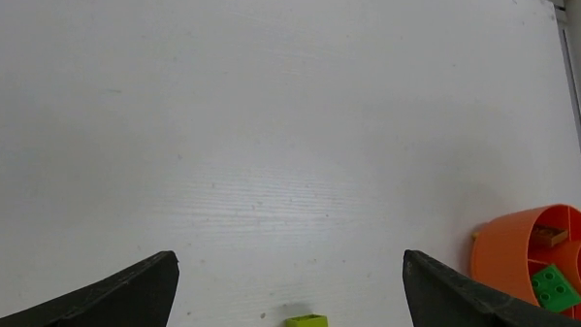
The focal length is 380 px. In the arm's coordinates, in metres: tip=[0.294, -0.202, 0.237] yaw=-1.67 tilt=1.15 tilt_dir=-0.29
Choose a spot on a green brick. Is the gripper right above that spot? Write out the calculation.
Green brick: pixel (557, 295)
Spot straight below the gripper: (201, 286)
Offset right in the picture: about 0.344 m
Offset up in the picture: about -0.011 m
Picture right, in the arm's axes = (cos(yaw), sin(yaw)) = (cos(-1.67), sin(-1.67)) = (-0.099, -0.995)
Picture up, in the arm's axes = (-sin(yaw), cos(yaw)) = (0.995, -0.099)
Move = offset right * picture right + offset up * picture up = 0.344 * (-0.099, -0.995) + (-0.011) * (0.995, -0.099) = (-0.045, -0.341) m
New position = tip + move = (0.294, -0.202) + (-0.045, -0.341) = (0.249, -0.543) m
Length of the move = sqrt((-0.045)^2 + (-0.341)^2) = 0.344 m
Lined up (within 0.02 m)? 0.344 >= 0.02, so no
